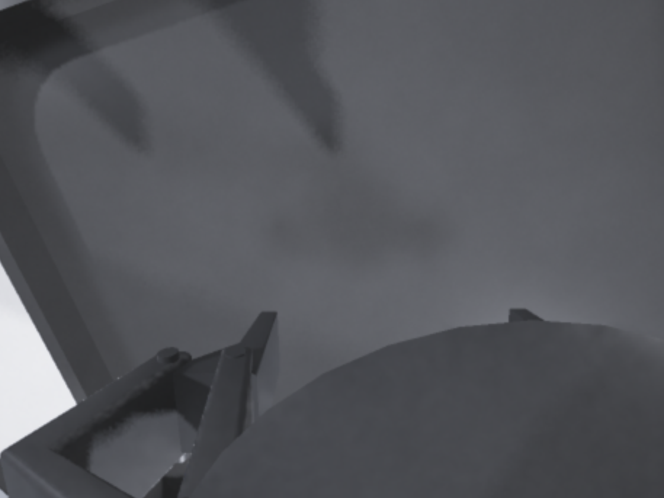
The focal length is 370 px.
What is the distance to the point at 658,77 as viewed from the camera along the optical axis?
14.9 cm

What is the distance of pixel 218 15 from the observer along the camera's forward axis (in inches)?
5.61

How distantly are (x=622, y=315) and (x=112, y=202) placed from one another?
0.237 m

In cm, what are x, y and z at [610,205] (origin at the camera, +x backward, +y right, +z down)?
(-16.2, 12.1, -1.9)

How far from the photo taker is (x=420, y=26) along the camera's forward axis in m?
0.144

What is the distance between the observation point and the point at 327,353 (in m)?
0.180

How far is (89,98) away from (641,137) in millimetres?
227

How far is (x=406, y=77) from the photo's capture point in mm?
149

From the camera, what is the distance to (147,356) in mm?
180

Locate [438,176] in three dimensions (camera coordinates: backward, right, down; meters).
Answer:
(-0.158, 0.045, -0.031)

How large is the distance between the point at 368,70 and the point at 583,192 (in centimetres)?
10.5

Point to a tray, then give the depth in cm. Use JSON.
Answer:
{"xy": [362, 163], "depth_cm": 15.7}

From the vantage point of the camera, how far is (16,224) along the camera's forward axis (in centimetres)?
15.4

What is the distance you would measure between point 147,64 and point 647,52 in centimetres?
19.8

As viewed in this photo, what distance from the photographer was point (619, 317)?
17.5cm
